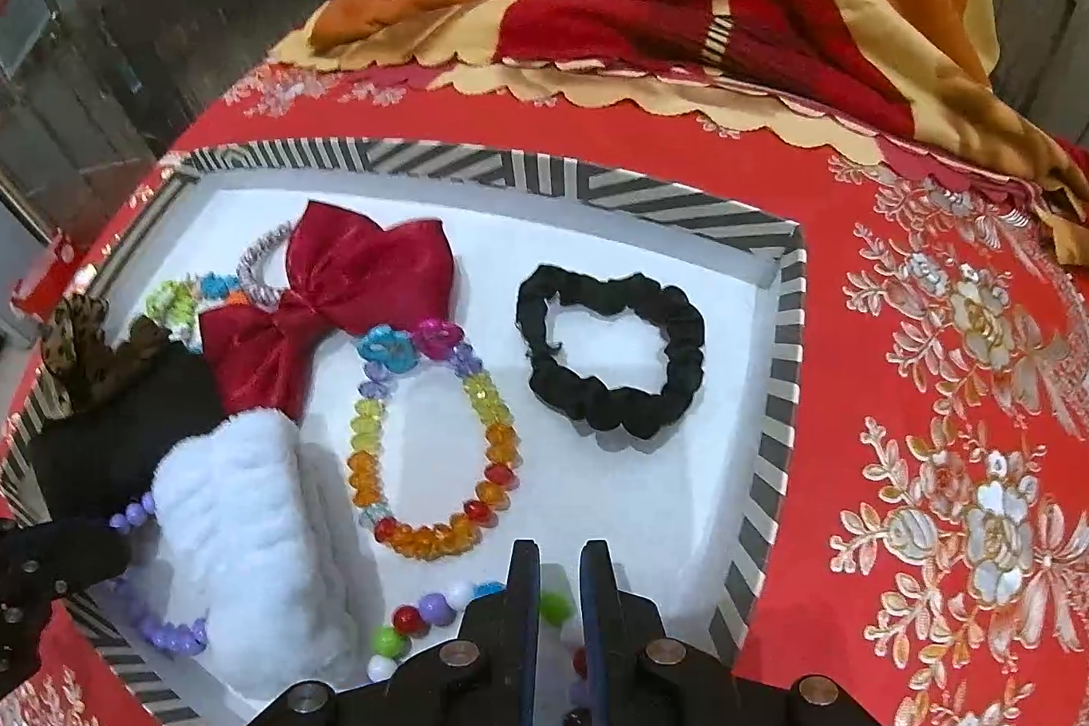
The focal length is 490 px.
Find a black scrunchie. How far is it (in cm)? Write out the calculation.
Pixel: (587, 400)
Edge pixels: (528, 346), (702, 362)
Size in pixels = √((702 − 528)² + (362 − 346)²) = 175 px
Physical size ≈ 5.6 cm
Distance = focal length × physical size ÷ size in pixels = 490 × 5.6 ÷ 175 = 15.7 cm
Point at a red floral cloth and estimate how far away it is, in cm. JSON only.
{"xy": [960, 565], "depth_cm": 13.0}
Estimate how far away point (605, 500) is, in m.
0.15
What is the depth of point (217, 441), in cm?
11.8
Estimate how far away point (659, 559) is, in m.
0.14
